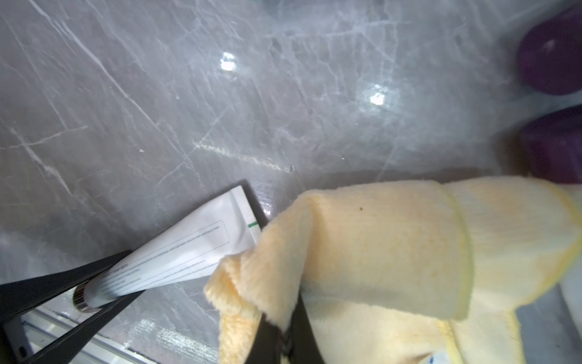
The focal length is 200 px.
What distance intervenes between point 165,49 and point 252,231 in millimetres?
114

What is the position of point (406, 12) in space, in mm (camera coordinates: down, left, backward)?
(-70, -55, -93)

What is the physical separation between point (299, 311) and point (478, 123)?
114 mm

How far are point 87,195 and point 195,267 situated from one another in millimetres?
114

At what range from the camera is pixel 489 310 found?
9.2 cm

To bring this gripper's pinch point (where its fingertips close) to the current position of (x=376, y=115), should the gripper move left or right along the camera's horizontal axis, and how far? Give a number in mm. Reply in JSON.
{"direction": "right", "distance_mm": 47}

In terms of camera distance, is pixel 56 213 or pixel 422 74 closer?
pixel 422 74

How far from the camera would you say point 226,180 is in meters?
0.13

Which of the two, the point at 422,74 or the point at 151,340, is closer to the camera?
the point at 422,74

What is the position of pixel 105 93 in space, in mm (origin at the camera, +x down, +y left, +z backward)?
(-53, 121, -137)

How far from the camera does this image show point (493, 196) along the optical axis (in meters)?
0.08

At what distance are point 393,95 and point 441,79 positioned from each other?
2.1 centimetres

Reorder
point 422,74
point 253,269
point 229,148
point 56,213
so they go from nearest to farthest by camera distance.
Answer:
point 253,269 → point 422,74 → point 229,148 → point 56,213

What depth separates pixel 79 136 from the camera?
5.97 inches

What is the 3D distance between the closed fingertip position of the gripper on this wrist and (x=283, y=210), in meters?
0.05

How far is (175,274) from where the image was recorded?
0.14 metres

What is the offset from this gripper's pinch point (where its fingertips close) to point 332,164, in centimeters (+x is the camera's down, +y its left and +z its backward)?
(-5.8, -2.7, -2.2)

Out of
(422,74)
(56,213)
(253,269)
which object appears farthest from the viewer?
(56,213)

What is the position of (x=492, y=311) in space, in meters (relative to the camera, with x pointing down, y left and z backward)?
(0.057, -0.094, -0.093)

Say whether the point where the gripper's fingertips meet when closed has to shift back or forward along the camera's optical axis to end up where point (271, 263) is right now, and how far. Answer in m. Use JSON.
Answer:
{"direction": "back", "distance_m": 0.019}

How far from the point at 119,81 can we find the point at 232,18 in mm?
86

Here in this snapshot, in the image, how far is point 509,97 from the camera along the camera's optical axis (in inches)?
3.63

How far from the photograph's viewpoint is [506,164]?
0.325 ft

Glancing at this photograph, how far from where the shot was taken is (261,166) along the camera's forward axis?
0.13 metres

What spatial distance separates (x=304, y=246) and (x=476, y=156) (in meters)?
0.10

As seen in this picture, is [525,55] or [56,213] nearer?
[525,55]

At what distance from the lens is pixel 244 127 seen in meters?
0.12
